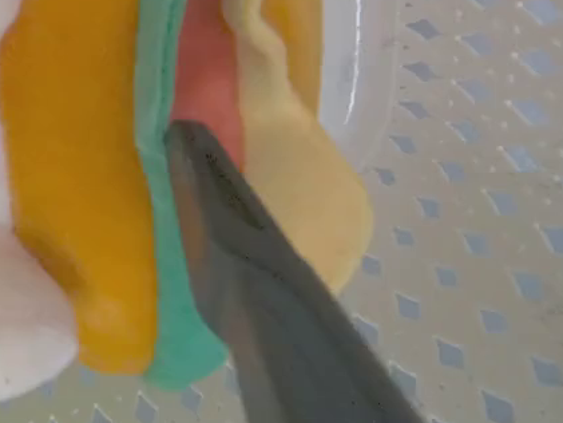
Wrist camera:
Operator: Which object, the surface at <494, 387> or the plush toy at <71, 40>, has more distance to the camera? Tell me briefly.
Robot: The surface at <494, 387> is deeper.
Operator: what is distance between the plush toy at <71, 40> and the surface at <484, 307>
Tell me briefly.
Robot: Straight line: 12.6 cm.
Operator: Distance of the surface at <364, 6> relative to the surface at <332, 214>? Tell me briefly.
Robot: About 10.6 cm apart.
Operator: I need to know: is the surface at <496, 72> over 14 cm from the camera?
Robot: Yes.
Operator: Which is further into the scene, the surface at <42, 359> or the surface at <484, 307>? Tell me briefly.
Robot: The more distant is the surface at <484, 307>.
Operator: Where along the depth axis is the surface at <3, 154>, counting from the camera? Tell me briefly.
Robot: Maybe 10.8 cm.
